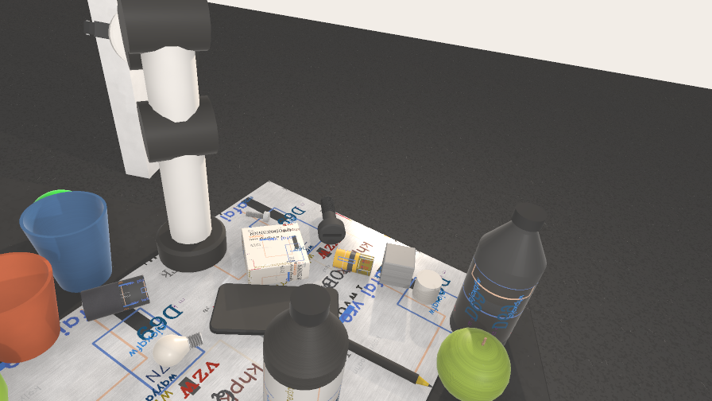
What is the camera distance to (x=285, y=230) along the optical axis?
58.2cm

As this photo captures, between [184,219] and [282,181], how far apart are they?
1725 millimetres

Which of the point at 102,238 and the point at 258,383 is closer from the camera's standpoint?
the point at 258,383

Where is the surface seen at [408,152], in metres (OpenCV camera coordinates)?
(0.316, -0.288, 2.622)

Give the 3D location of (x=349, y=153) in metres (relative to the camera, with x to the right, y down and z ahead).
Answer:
(-0.039, -0.273, 2.526)

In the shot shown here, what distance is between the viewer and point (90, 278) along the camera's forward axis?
0.493 metres

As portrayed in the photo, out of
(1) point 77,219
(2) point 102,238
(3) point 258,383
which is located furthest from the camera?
(1) point 77,219

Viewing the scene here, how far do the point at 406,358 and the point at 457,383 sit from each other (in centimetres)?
7.5

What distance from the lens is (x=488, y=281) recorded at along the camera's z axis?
44.7 centimetres

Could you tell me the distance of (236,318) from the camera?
19.13 inches

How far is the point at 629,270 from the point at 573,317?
1.640 ft

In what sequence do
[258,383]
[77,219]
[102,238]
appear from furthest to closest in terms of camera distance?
[77,219] → [102,238] → [258,383]

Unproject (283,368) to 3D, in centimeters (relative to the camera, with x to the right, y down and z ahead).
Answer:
(-5.4, 12.6, 32.8)

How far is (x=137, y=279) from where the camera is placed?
481mm

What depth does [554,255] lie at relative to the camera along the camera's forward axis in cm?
201.3

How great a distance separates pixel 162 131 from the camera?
0.430 metres

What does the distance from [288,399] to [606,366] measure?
1.593 meters

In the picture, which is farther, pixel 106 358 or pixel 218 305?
pixel 218 305

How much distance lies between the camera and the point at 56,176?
79.72 inches

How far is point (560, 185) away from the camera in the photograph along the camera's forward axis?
2529mm

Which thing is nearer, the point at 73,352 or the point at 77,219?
the point at 73,352

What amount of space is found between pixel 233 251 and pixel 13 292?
23.1 cm

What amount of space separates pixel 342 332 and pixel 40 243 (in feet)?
1.070
